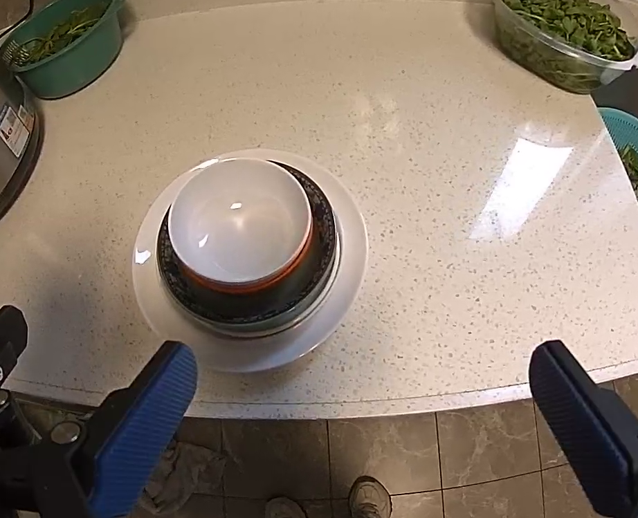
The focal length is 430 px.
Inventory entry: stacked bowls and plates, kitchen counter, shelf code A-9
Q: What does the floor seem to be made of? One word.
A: Tile
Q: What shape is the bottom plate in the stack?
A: The bottom plate is round.
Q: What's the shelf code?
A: Shelf code A-9
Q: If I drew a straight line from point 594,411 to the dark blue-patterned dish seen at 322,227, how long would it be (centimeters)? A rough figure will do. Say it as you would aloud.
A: twenty-eight centimetres
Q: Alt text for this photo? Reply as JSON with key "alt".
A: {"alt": "Nested bowls and plates stacked on a speckled countertop, with containers of leafy greens near the edges and two gripper fingers in front."}
